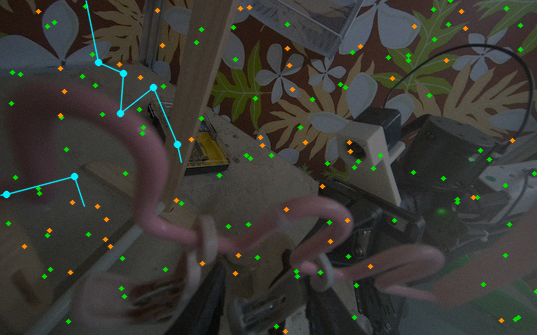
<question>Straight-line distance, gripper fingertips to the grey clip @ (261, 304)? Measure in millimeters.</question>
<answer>14mm</answer>
